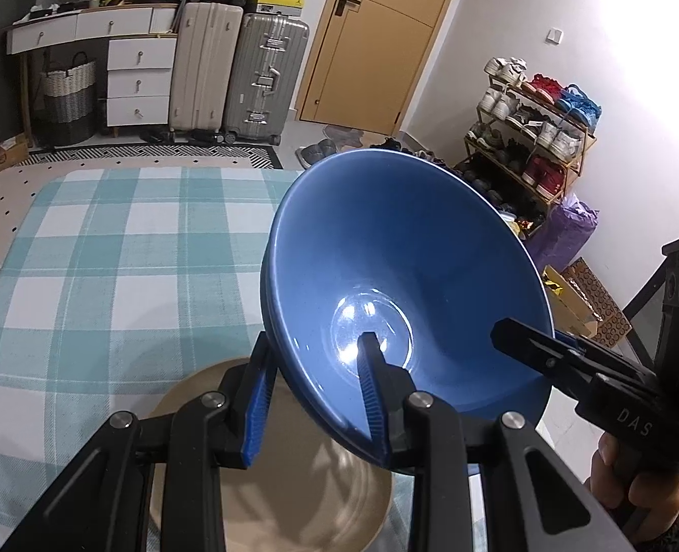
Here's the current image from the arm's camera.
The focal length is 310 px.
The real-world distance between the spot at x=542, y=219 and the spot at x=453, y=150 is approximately 1.1 m.
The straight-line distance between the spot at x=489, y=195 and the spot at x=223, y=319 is 1.9 m.
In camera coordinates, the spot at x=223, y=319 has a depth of 0.4 m.
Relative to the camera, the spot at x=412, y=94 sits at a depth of 2.6 m.
